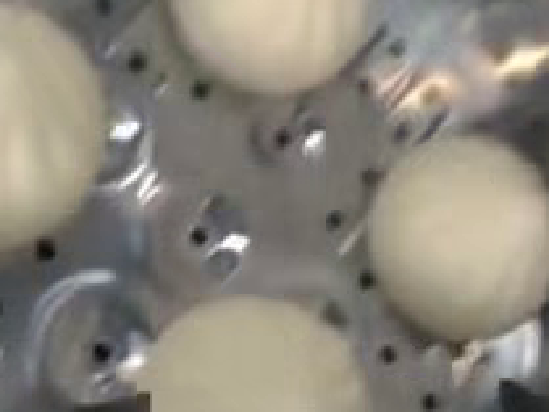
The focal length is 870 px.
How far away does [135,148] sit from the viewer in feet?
0.978

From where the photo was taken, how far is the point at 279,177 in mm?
312

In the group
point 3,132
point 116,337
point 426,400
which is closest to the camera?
point 3,132

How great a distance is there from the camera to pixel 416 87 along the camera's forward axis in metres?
0.339

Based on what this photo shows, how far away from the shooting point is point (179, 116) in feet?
1.005

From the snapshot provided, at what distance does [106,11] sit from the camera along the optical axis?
311 millimetres

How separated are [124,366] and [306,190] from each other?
9.0 centimetres

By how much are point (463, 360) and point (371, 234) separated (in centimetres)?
5.8

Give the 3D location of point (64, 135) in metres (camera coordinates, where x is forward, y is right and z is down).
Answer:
(0.251, -0.060, -0.020)

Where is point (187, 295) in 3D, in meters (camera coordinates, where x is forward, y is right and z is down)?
(0.290, -0.029, 0.030)

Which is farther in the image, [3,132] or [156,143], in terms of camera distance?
[156,143]

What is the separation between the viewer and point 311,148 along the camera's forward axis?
0.318 metres

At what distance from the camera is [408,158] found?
0.316m

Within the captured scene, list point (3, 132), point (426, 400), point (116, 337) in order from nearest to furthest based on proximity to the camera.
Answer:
point (3, 132) < point (116, 337) < point (426, 400)

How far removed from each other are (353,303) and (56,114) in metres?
0.123

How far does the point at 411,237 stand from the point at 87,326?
11.0cm

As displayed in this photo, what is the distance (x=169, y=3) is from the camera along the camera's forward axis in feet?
1.019

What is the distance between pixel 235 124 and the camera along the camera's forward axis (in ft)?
1.023

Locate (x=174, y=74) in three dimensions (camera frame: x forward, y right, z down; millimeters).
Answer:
(311, -36, -47)

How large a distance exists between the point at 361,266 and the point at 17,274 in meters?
0.118
